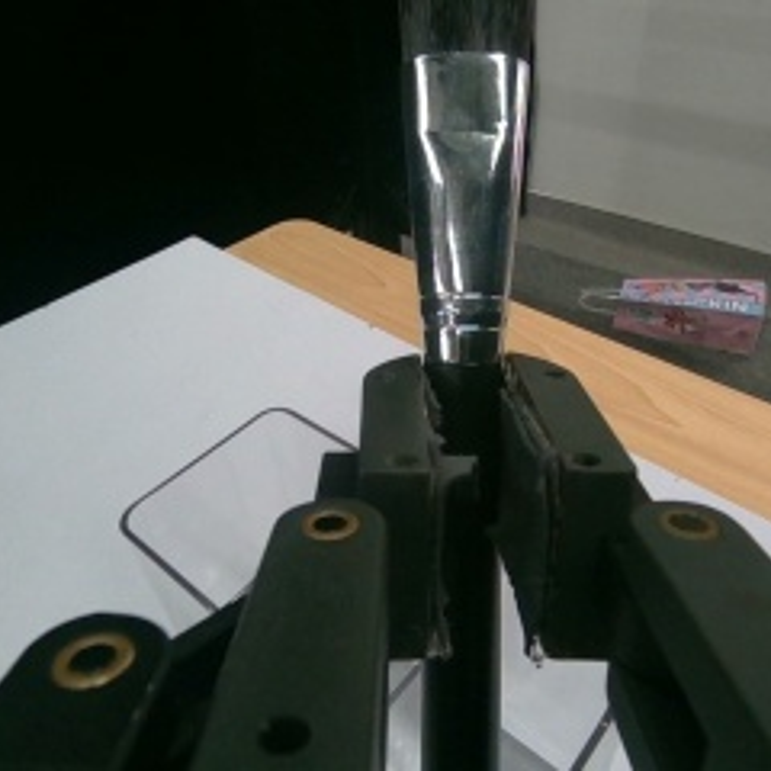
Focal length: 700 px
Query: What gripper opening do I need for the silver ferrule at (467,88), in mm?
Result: 14
